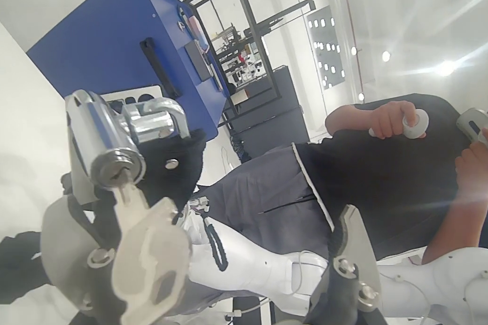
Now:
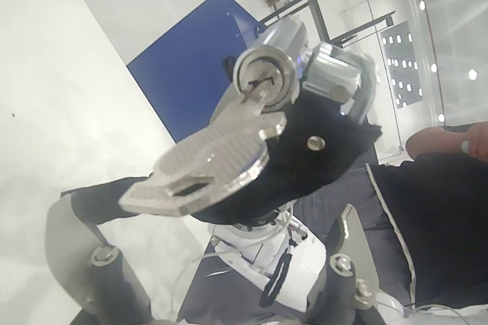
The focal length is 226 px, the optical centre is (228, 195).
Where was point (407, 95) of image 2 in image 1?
[332, 77]
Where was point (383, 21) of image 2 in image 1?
[307, 5]
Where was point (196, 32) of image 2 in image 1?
[108, 10]
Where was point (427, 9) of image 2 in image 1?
out of view
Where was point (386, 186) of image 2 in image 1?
[310, 162]
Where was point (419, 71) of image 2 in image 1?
[341, 54]
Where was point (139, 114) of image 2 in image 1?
[46, 104]
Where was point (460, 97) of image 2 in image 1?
[376, 77]
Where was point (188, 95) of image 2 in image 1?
[107, 80]
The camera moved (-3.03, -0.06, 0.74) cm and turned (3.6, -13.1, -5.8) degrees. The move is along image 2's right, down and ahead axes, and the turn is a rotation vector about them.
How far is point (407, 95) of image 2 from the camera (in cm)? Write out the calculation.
In image 1: (332, 77)
Lens distortion: too large to triangulate
Depth by eye ≈ 515.8 cm
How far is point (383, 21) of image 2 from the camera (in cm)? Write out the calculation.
In image 1: (307, 5)
Lens distortion: too large to triangulate
Depth by eye ≈ 241.9 cm
